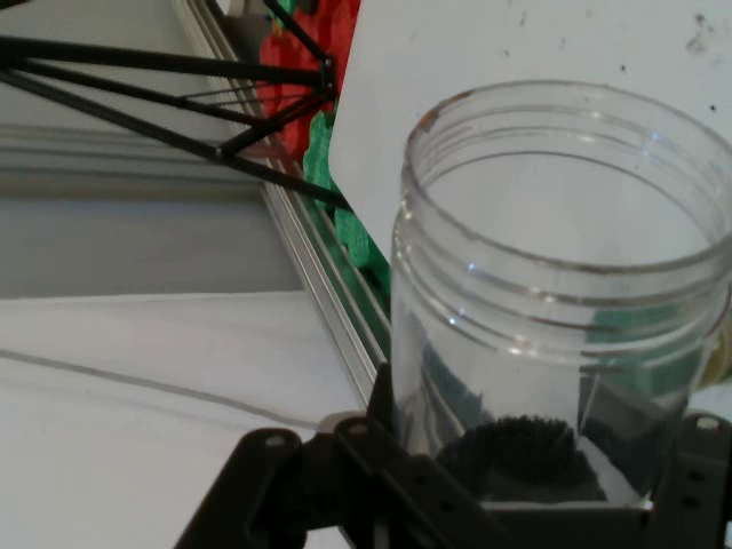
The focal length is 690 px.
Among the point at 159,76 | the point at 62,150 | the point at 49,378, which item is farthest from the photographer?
the point at 159,76

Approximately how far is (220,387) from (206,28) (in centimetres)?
114.2

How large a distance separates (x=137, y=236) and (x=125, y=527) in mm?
474

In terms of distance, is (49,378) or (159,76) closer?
(49,378)

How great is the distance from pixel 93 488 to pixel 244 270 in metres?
0.400

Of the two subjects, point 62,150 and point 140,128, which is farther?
point 62,150

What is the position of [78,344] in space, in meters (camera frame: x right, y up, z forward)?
(-0.317, -0.076, 0.773)

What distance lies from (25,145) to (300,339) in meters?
0.492

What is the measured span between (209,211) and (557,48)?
72.4 centimetres

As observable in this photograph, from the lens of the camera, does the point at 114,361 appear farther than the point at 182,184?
No

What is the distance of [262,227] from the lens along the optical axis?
1076mm

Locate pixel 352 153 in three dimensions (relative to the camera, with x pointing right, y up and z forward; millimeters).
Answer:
(-13, 134, 759)

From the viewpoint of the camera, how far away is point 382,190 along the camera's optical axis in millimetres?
692

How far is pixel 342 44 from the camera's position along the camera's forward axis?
0.913m

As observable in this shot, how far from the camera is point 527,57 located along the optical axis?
0.483m

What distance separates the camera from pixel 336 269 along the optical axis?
89.8cm

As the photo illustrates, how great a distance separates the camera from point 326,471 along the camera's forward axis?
13.6cm

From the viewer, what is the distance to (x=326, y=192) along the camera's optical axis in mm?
824

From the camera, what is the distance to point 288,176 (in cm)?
81.4

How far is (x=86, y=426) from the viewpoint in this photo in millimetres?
686

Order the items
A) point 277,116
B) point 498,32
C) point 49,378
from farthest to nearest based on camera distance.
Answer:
point 277,116, point 49,378, point 498,32

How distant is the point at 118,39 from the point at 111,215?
85.1 centimetres

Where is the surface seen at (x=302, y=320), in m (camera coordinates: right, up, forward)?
(-0.081, -0.059, 0.904)
